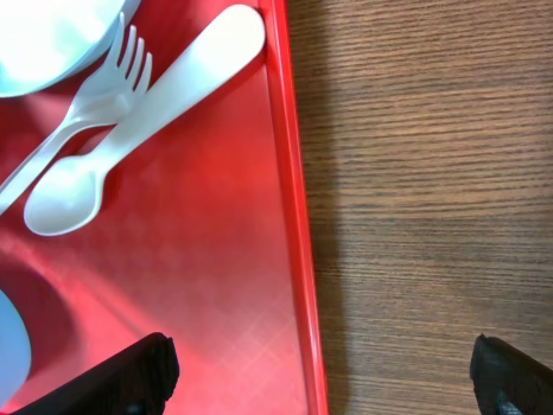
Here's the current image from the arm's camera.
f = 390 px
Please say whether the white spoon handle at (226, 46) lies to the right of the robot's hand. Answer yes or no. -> no
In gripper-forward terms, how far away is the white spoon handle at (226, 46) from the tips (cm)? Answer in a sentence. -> Along the tool axis, the white spoon handle at (226, 46) sits beyond the tool tip by 9.6 cm.
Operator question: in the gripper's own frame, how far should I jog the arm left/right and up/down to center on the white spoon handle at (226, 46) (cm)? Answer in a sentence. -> The sideways and vertical offset from the gripper's axis to the white spoon handle at (226, 46) is 4.0 cm left and 6.8 cm up.
